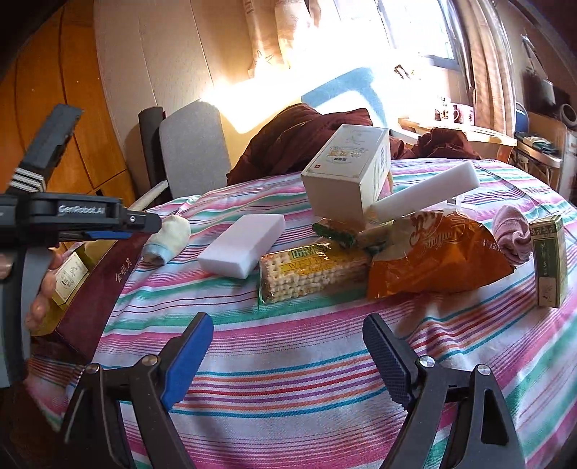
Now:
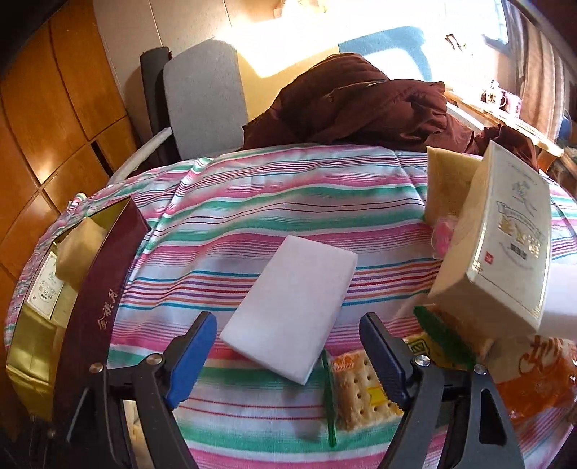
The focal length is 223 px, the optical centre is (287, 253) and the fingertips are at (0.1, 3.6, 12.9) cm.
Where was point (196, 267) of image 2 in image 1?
[188, 243]
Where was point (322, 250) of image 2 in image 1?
[262, 216]
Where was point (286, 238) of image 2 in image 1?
[242, 216]
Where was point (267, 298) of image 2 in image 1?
[226, 239]
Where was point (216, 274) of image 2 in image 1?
[200, 246]
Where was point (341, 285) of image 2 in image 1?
[271, 226]
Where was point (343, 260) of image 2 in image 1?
[274, 217]
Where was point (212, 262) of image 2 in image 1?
[198, 240]
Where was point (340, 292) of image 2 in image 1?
[270, 230]
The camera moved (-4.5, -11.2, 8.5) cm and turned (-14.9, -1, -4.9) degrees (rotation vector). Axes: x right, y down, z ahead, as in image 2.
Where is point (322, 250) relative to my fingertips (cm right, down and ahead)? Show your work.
Same point in image 1: (262, 216)
Lens distortion: small
Without the rotation = (262, 216) rotated by (14.9, 1, 4.9) degrees = (270, 150)
Parallax in y = 150 - 250 = -100 px
Pixels from centre = 150 - 253 = -103 px
Depth = (focal length * move down - pixels from centre * move ahead) / parallax = (223 * (-11.2) - (-103) * 8.5) / (-100) = (-2497.6 - (-875.5)) / (-100) = -1622.1 / (-100) = 16.2 cm
Right of the camera = (x - centre x) * depth / focal length = (322 - 287) * 16.2 / 223 = 2.5 cm
Down from the camera = (y - centre y) * depth / focal length = (250 - 253) * 16.2 / 223 = -0.2 cm
From the fingertips = (right, down, depth) - fingertips = (2.5, -0.2, 16.2) - (0.1, 3.6, 12.9) = (2.4, -3.8, 3.3) cm
Would the fingertips close on that exact spot? no
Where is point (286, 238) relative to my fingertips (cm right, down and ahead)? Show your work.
Same point in image 1: (242, 216)
Lens distortion: small
Without the rotation = (242, 216) rotated by (14.9, 1, 4.9) degrees = (249, 149)
Parallax in y = 149 - 238 = -89 px
Pixels from centre = 149 - 253 = -104 px
Depth = (focal length * move down - pixels from centre * move ahead) / parallax = (223 * (-11.2) - (-104) * 8.5) / (-89) = (-2497.6 - (-884)) / (-89) = -1613.6 / (-89) = 18.1 cm
Right of the camera = (x - centre x) * depth / focal length = (286 - 287) * 18.1 / 223 = -0.1 cm
Down from the camera = (y - centre y) * depth / focal length = (238 - 253) * 18.1 / 223 = -1.2 cm
From the fingertips = (right, down, depth) - fingertips = (-0.1, -1.2, 18.1) - (0.1, 3.6, 12.9) = (-0.2, -4.8, 5.2) cm
Would the fingertips close on that exact spot? no
